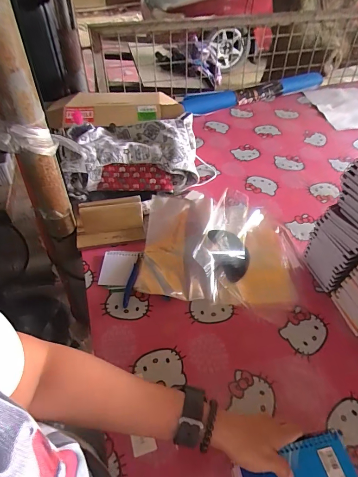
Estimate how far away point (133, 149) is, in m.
0.764
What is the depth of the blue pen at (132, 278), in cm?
62.5
